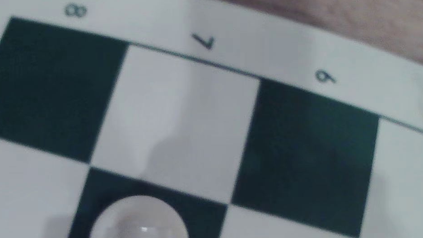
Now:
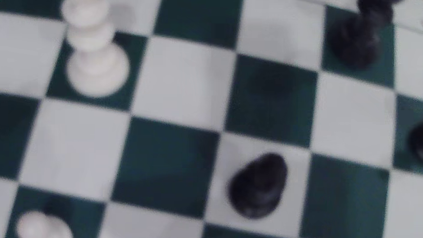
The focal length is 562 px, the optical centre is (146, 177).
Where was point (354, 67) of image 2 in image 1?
out of view
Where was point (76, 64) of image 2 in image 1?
out of view
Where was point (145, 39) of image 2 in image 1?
[219, 209]
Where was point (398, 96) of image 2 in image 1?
out of view
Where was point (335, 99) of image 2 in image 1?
out of view
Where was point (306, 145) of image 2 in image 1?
out of view
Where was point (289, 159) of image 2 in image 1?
out of view
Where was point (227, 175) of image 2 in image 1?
out of view
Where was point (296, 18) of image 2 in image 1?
out of view
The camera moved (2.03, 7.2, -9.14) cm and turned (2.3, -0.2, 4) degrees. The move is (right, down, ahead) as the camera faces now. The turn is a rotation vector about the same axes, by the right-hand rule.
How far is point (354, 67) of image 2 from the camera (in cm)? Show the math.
In image 1: out of view, so can't triangulate
Depth ~ 22.8 cm
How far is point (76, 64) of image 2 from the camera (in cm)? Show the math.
In image 1: out of view, so can't triangulate
Depth ~ 21.6 cm
